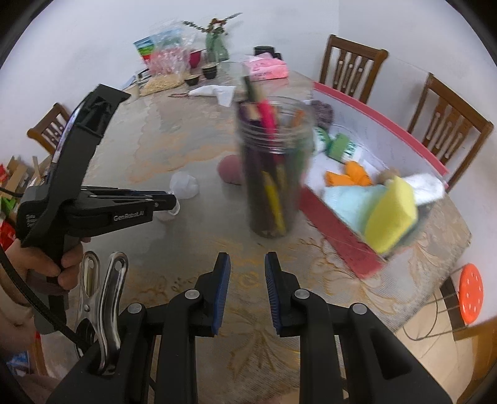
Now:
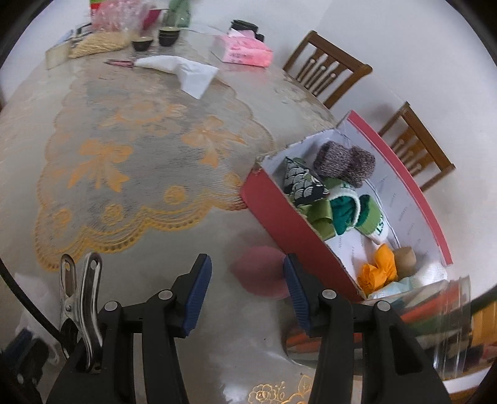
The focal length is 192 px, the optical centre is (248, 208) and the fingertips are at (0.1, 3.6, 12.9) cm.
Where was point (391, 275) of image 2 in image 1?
[362, 182]
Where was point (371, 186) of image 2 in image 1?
[349, 130]
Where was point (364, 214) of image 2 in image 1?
[332, 144]
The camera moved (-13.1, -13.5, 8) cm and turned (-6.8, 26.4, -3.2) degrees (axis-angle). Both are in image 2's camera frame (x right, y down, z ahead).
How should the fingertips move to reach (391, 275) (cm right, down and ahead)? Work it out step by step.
In image 1: (362, 182)
Lens distortion: too large to triangulate
Depth by eye ≈ 17.1 cm
Right of the camera ≈ 17.1 cm
Down from the camera ≈ 7.9 cm
Offset = (right, down, depth) − fingertips = (17.1, 7.9, 17.1) − (0.1, 3.6, 12.9) = (17.0, 4.3, 4.2) cm
Between the fingers? no
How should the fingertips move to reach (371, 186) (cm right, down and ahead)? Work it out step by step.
In image 1: (349, 130)
Lens distortion: large, but it has little effect on this depth
Corrected for the turn = (349, 130) rotated by (6.8, -26.4, 3.2) degrees = (259, 117)
Shift in x = 259 − 371 = -112 px
Pixels from centre = 259 − 248 = 11 px
Depth = (focal length × move right − pixels from centre × move ahead) ÷ shift = (192 × (-13.1) − 11 × 8) ÷ (-112) = (-2515.2 − 88) ÷ (-112) = -2603.2 ÷ (-112) = 23.2 cm
Right of the camera ≈ 17.6 cm
Down from the camera ≈ -3.1 cm
Offset = (right, down, depth) − fingertips = (17.6, -3.1, 23.2) − (0.1, 3.6, 12.9) = (17.5, -6.7, 10.3) cm
Between the fingers? no
